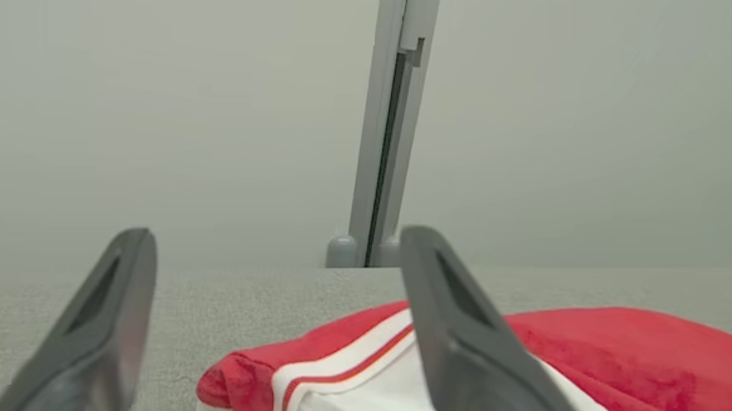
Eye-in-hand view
(1) Can you tell how far the spot at pixel (512, 172) is from the camera? I need it in mm. A rough figure will do.
Solution: 835 mm
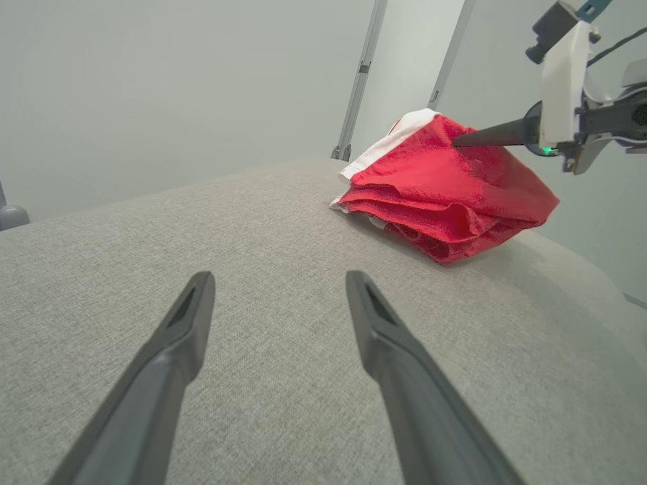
(2) Can you tell how far the spot at pixel (96, 153) is from the camera? I need it in mm. A rough figure will do.
Solution: 531 mm
